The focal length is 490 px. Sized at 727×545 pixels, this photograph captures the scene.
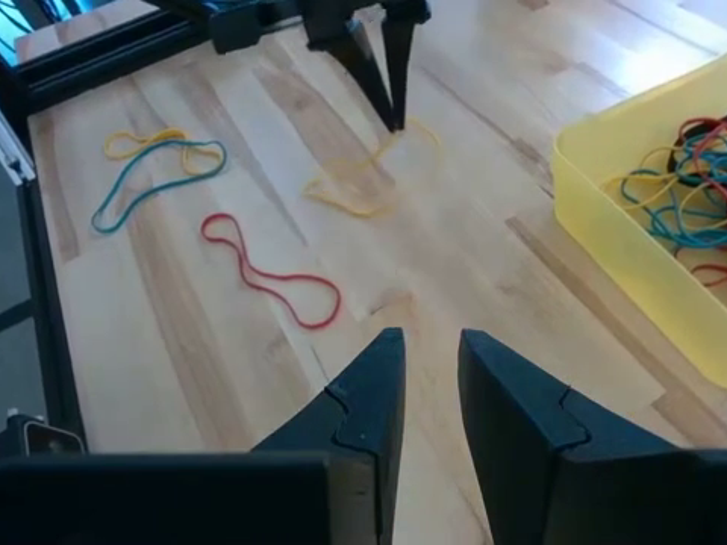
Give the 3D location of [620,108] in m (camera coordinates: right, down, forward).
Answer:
(0.172, -0.110, 0.318)

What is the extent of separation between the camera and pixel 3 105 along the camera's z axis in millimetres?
516

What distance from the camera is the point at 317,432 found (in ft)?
0.208

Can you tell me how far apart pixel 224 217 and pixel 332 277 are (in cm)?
11.6

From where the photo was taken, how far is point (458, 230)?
14.34 inches

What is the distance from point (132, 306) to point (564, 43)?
1.488 feet

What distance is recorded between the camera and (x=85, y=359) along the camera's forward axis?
0.360 meters

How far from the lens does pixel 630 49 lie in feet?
1.466

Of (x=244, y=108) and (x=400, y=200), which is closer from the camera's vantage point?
(x=400, y=200)

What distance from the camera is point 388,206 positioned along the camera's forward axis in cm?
38.9

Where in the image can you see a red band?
[270, 271]

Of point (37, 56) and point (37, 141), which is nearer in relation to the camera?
point (37, 141)

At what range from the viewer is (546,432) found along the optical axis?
0.062 metres

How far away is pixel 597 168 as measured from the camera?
1.134 feet

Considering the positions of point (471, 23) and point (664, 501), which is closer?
point (664, 501)

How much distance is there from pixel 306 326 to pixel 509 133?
0.235m

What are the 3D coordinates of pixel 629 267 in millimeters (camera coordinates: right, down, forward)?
(160, -3, 288)

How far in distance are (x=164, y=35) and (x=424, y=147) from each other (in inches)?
13.80
